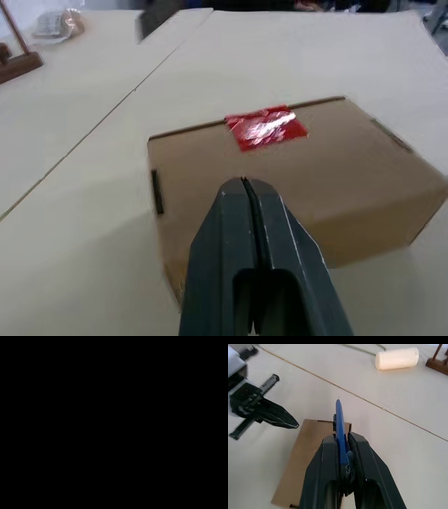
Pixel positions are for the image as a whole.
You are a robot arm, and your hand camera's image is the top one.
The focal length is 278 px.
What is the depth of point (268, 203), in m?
0.072
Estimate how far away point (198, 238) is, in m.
0.065
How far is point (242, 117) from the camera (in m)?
0.178
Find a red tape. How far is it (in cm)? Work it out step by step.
Position in the image: (266, 129)
Edges: (234, 134), (296, 118)
Size in pixels = sqrt((296 - 234)^2 + (134 - 118)^2) = 64 px
Physical size: about 4.1 cm
Depth = focal length * physical size / size in pixels = 278 * 4.1 / 64 = 17.8 cm
